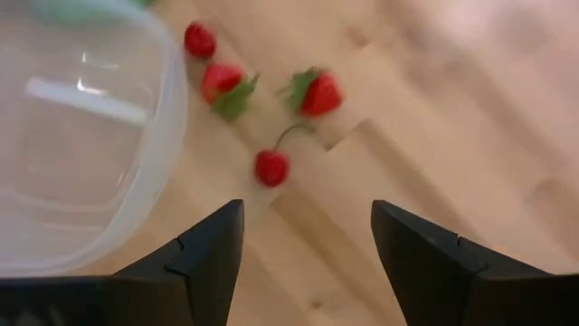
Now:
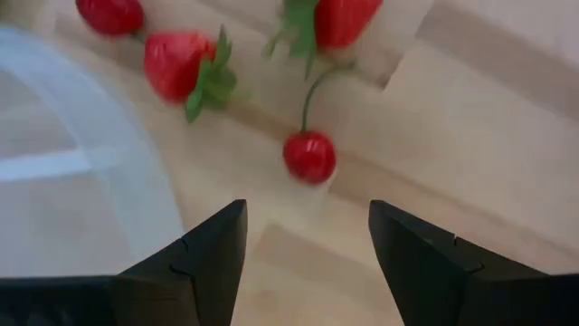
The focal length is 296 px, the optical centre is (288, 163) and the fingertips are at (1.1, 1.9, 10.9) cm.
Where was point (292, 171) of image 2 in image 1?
[256, 172]
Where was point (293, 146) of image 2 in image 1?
[265, 152]
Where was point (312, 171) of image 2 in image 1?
[271, 173]
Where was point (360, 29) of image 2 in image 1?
[325, 111]
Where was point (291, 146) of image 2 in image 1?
[263, 155]
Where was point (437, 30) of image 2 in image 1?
[366, 134]
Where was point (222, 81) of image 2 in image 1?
[237, 105]
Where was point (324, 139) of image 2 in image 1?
[284, 160]
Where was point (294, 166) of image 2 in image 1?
[259, 168]
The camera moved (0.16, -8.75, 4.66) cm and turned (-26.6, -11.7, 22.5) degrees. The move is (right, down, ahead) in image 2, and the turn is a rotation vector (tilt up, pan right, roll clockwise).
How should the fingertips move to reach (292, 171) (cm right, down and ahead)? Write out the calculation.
Same point in image 1: (256, 172)
Lens distortion: small
Without the rotation = (256, 172) rotated by (26.6, 11.7, -22.5) degrees = (294, 30)
Disparity in y = 30 - 171 = -141 px
Pixels from centre = 30 - 163 = -133 px
Depth = (focal length × move down - pixels from centre × move ahead) / disparity = (296 × (-8.75) - (-133) × 4.66) / (-141) = (-2590 - (-619.78)) / (-141) = -1970.22 / (-141) = 14.0 cm
Right of the camera = (x - centre x) × depth / focal length = (292 - 288) × 14.0 / 296 = 0.2 cm
Down from the camera = (y - centre y) × depth / focal length = (171 - 163) × 14.0 / 296 = 0.4 cm
From the fingertips = (right, down, depth) - fingertips = (0.2, 0.4, 14.0) - (1.1, 1.9, 10.9) = (-0.9, -1.5, 3.1) cm
Would closing now pinch that exact spot? no
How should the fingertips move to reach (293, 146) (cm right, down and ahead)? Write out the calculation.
Same point in image 1: (265, 152)
Lens distortion: small
Without the rotation = (265, 152) rotated by (26.6, 11.7, -22.5) degrees = (294, 3)
Disparity in y = 3 - 146 = -143 px
Pixels from centre = 3 - 163 = -160 px
Depth = (focal length × move down - pixels from centre × move ahead) / disparity = (296 × (-8.75) - (-160) × 4.66) / (-143) = (-2590 - (-745.6)) / (-143) = -1844.4 / (-143) = 12.9 cm
Right of the camera = (x - centre x) × depth / focal length = (293 - 288) × 12.9 / 296 = 0.2 cm
Down from the camera = (y - centre y) × depth / focal length = (146 - 163) × 12.9 / 296 = -0.7 cm
From the fingertips = (right, down, depth) - fingertips = (0.2, -0.7, 12.9) - (1.1, 1.9, 10.9) = (-0.9, -2.6, 2.0) cm
Would closing now pinch that exact spot? no
